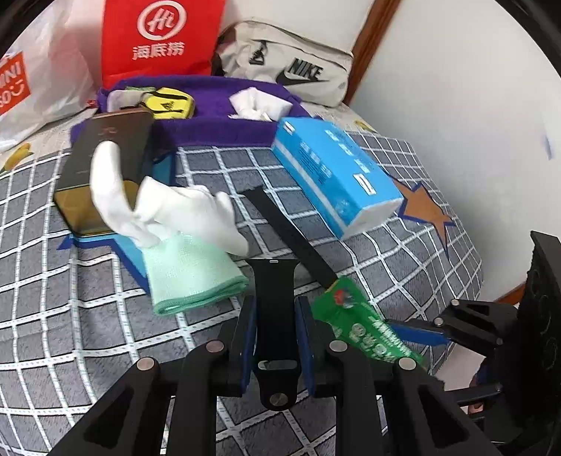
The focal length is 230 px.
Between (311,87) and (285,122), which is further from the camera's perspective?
(311,87)

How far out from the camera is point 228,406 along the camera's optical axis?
11.5 centimetres

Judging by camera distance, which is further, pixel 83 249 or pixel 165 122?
pixel 165 122

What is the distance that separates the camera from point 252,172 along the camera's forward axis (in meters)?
0.262

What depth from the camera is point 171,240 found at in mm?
161

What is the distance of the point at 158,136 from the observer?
0.727ft

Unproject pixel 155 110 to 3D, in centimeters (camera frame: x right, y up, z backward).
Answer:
(-16.2, 15.9, -24.1)

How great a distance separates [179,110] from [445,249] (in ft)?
1.471

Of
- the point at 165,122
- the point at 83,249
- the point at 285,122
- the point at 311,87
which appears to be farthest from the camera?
the point at 311,87

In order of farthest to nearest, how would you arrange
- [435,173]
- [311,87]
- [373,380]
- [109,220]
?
[435,173] → [311,87] → [109,220] → [373,380]

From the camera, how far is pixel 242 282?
16.6 centimetres

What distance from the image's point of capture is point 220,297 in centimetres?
15.6

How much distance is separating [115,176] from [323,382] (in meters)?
0.154

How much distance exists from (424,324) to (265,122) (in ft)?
0.919

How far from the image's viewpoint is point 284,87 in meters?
0.434

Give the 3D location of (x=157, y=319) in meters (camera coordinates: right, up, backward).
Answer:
(-0.087, -0.064, -0.135)

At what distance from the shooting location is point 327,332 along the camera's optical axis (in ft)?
0.279

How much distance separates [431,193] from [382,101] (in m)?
0.403

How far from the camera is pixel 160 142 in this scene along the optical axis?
230 millimetres

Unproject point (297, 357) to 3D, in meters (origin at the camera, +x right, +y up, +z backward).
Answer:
(0.009, -0.067, -0.105)

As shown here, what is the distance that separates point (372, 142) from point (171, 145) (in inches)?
14.88

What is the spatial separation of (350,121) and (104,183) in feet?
1.800

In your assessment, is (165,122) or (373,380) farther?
(165,122)
